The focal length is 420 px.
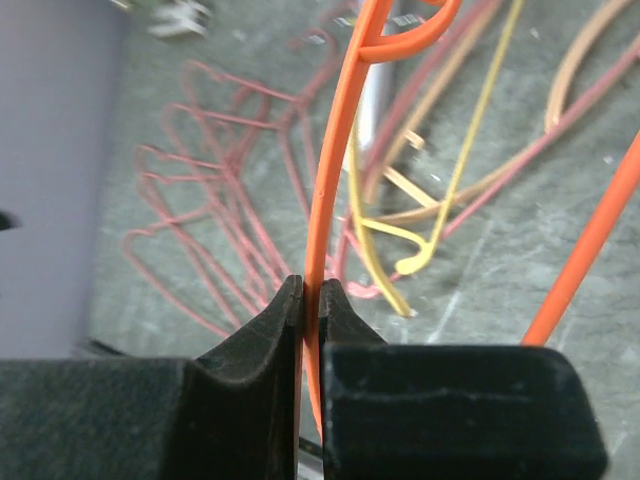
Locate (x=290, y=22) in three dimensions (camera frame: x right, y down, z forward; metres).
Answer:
(-0.032, -0.241, 0.458)

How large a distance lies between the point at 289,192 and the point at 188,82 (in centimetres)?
27.1

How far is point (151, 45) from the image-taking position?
26.02 inches

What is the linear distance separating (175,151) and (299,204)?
0.837 feet

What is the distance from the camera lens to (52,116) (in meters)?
0.674

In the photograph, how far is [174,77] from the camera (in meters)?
0.603

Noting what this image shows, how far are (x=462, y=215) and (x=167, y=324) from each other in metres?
0.415

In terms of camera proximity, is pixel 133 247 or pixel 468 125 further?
pixel 133 247

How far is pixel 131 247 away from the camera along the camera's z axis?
2.080 ft

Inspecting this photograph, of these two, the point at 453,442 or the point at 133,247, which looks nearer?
the point at 453,442

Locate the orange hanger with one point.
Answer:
(335, 165)

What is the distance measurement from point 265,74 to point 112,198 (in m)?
0.375

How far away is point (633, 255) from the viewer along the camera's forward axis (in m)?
0.243

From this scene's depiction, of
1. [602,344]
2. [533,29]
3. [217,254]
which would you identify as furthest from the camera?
[217,254]

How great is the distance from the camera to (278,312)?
10.7cm

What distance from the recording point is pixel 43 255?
0.677 m

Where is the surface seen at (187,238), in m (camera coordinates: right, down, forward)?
(-0.171, -0.002, 0.541)

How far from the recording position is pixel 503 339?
28.6 cm
